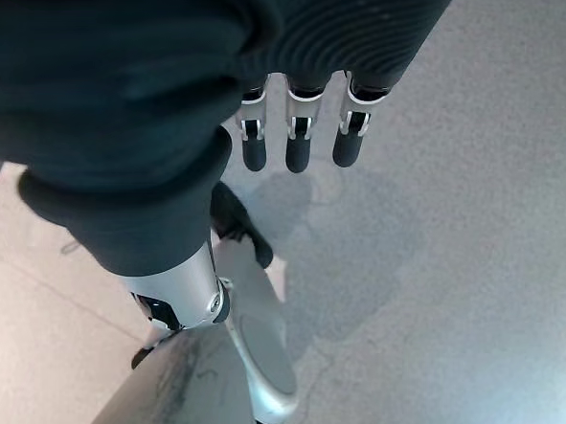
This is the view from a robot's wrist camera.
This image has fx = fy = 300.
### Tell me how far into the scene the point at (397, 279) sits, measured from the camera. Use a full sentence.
Relative to the camera, the point at (397, 279) sits at a depth of 20.6 inches.

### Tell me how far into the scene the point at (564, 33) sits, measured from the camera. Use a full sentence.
Relative to the camera, the point at (564, 33) sits at a depth of 19.9 inches.

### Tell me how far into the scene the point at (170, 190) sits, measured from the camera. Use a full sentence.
Relative to the camera, the point at (170, 190) sits at a depth of 3.2 inches.

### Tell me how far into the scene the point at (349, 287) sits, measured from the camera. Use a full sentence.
Relative to the camera, the point at (349, 287) sits at a depth of 20.7 inches.

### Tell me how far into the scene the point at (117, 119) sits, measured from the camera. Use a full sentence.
Relative to the camera, the point at (117, 119) sits at a depth of 2.7 inches.

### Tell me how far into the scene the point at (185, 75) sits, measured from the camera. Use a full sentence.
Relative to the camera, the point at (185, 75) sits at a depth of 2.4 inches.

